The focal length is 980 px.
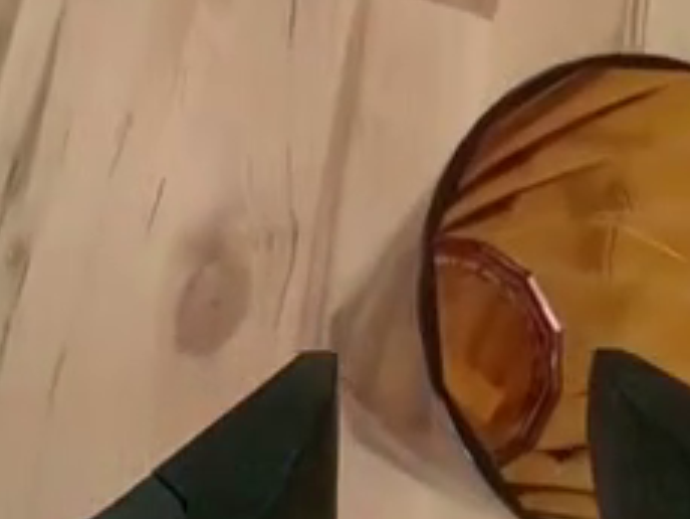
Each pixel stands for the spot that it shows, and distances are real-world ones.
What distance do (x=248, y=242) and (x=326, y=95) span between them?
4.9 cm

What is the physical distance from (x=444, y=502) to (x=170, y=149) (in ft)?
0.397

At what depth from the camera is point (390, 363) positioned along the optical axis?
270 millimetres

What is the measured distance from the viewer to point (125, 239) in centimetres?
25.8

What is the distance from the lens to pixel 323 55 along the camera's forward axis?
0.281 meters

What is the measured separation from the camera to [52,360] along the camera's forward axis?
0.814 ft

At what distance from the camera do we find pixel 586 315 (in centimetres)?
26.6

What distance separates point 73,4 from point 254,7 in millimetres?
50

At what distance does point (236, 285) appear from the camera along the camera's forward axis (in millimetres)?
263

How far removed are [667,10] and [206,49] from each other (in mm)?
153

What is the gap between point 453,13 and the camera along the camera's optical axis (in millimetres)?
295

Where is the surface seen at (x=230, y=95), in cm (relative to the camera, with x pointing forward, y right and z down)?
(27.2, -3.1, -4.6)

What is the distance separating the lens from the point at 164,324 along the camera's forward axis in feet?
0.842

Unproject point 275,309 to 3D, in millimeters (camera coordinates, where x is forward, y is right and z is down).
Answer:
(265, -18, 13)

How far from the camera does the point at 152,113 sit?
26.6 cm

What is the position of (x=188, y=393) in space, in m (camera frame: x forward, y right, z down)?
(0.255, -0.040, 0.034)

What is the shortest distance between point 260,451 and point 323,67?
0.212 metres
